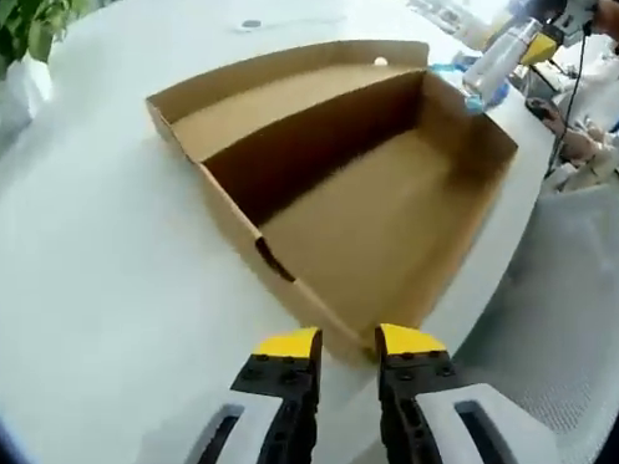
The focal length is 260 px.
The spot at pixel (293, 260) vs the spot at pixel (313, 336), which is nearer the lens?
spot at pixel (313, 336)
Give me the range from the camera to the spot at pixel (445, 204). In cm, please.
27.5
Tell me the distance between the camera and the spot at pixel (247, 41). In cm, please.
35.9
